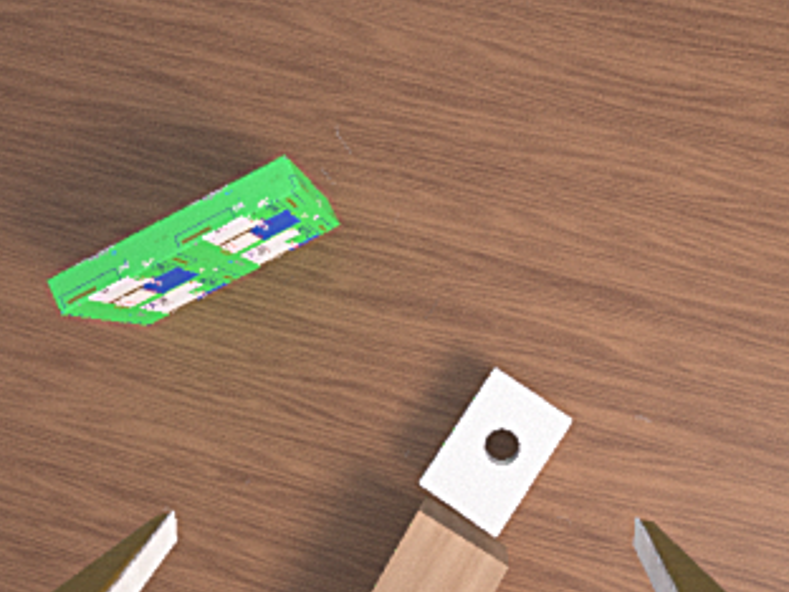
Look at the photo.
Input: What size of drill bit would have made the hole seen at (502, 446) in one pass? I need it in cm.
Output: About 1.7 cm
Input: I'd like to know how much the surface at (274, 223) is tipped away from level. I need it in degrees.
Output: About 90 degrees
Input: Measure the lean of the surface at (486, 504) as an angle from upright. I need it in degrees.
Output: About 90 degrees
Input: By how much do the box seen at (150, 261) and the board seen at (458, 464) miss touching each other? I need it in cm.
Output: About 10.8 cm
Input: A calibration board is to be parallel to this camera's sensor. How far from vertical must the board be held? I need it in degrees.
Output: About 80 degrees
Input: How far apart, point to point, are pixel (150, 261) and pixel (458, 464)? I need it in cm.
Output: About 16.1 cm
